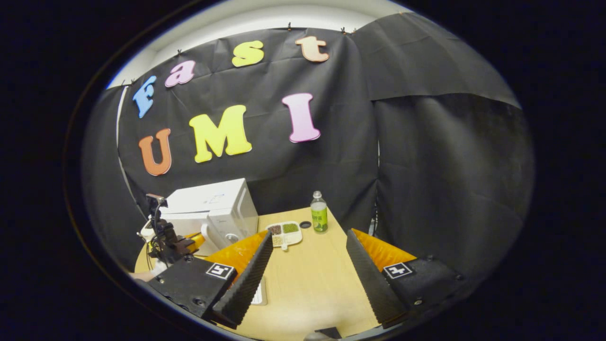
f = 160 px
**How far is pixel 349,141 from where the picture was taken? (Unit: m) Answer in JSON.**
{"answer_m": 0.822}

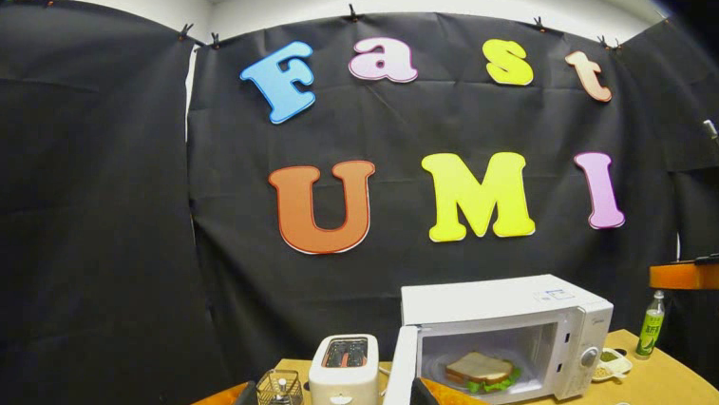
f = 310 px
**How far is pixel 451,112 from where the picture was taken? (Unit: m) Answer in JSON.**
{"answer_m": 0.858}

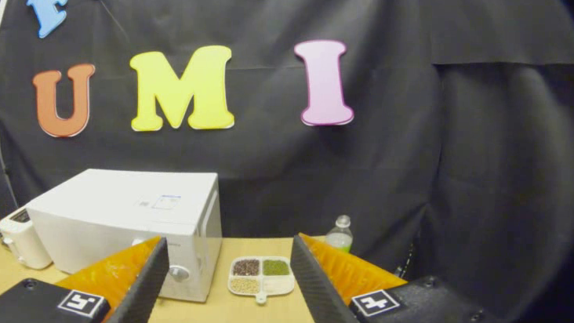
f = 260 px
**How far is pixel 296,45 from where the picture was taken? (Unit: m) Answer in JSON.**
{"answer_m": 0.726}

